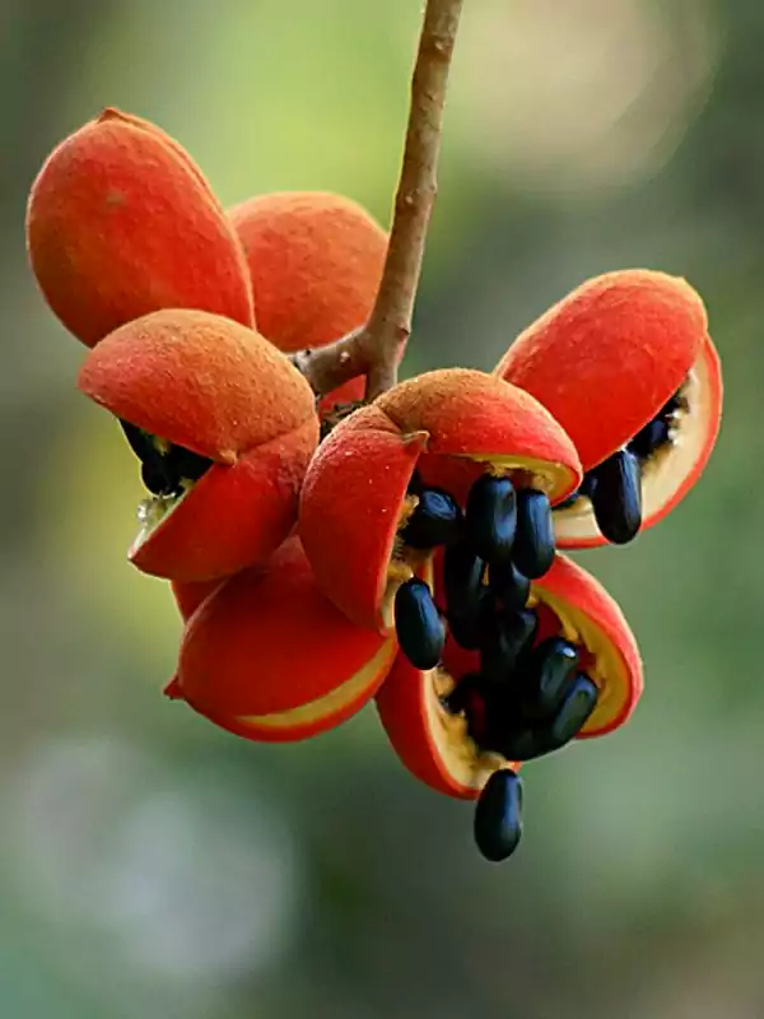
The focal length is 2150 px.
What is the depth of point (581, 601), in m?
0.416
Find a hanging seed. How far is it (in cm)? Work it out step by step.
Pixel: (419, 624)
Edge pixels: (410, 580), (428, 668)
Apparent size = √((428 - 410)² + (668 - 580)²) = 90 px
Actual size ≈ 1.5 cm
Distance from the camera = focal length · actual size / apparent size = 2150 · 1.5 / 90 = 35.8 cm
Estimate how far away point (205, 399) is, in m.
0.385
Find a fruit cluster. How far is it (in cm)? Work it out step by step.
Pixel: (378, 487)
Edge pixels: (37, 186), (638, 696)
Apparent size = √((638 - 37)² + (696 - 186)²) = 788 px
Actual size ≈ 14.7 cm
Distance from the camera = focal length · actual size / apparent size = 2150 · 14.7 / 788 = 40.1 cm
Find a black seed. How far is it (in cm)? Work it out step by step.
Pixel: (499, 815)
Edge pixels: (493, 862), (506, 768)
Apparent size = √((506 - 493)² + (862 - 768)²) = 95 px
Actual size ≈ 1.8 cm
Distance from the camera = focal length · actual size / apparent size = 2150 · 1.8 / 95 = 40.7 cm
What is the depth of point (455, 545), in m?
0.385
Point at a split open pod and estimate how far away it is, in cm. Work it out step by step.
Pixel: (512, 694)
Edge pixels: (423, 781), (611, 600)
Apparent size = √((611 - 423)² + (781 - 600)²) = 261 px
Actual size ≈ 5.1 cm
Distance from the camera = focal length · actual size / apparent size = 2150 · 5.1 / 261 = 42.0 cm
